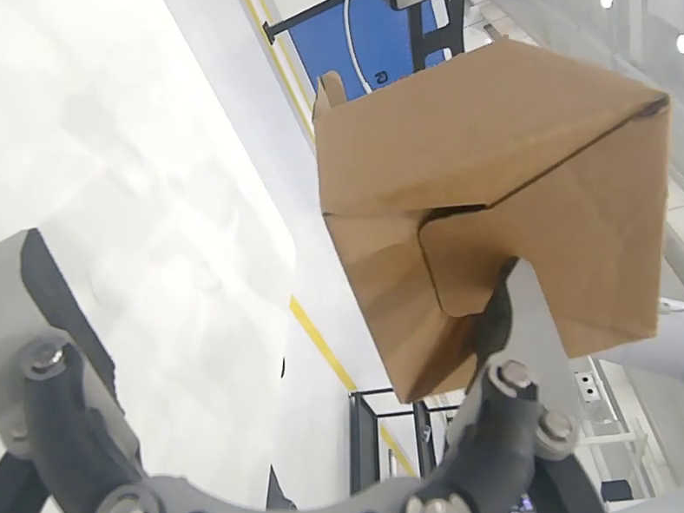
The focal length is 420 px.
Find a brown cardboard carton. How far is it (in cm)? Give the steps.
Pixel: (501, 152)
Edges: (335, 244), (667, 178)
Apparent size = √((667 − 335)² + (244 − 178)²) = 338 px
Actual size ≈ 8.0 cm
Depth = focal length × actual size ÷ apparent size = 420 × 8.0 ÷ 338 = 9.9 cm
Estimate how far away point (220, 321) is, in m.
0.44
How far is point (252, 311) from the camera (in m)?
0.51
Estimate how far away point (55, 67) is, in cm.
30.2
